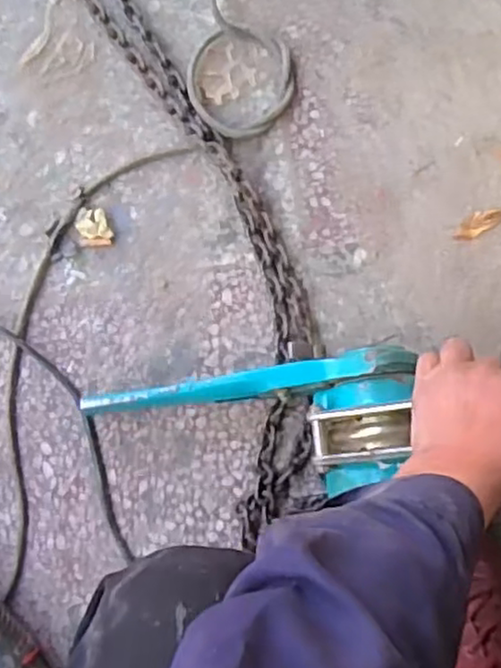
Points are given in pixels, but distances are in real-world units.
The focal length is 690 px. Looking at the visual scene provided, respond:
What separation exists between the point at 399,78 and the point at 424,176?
0.107 metres

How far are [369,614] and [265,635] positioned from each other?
1.92 inches

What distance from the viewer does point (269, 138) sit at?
72.1cm

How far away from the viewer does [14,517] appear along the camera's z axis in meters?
0.684

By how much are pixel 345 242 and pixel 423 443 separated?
260 mm

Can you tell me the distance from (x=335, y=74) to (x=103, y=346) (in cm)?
37.0

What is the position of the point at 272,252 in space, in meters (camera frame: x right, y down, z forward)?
(0.020, -0.081, 0.697)

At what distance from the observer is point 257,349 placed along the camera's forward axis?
702 millimetres

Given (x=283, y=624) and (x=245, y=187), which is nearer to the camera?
(x=283, y=624)

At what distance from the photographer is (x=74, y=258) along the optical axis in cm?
71.0

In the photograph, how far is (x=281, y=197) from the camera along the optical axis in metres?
0.715

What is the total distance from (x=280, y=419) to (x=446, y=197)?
0.915ft

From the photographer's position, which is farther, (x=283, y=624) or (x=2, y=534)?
(x=2, y=534)

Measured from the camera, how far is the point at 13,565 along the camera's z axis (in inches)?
26.82

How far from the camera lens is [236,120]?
2.353ft

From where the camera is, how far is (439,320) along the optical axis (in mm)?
701

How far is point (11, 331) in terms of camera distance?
2.299 feet

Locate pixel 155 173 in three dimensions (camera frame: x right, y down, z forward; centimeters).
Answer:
(-10.2, -16.9, 72.0)

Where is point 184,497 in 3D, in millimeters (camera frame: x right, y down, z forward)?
(-68, 165, 686)

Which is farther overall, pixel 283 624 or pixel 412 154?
pixel 412 154

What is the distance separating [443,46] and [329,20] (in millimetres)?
119
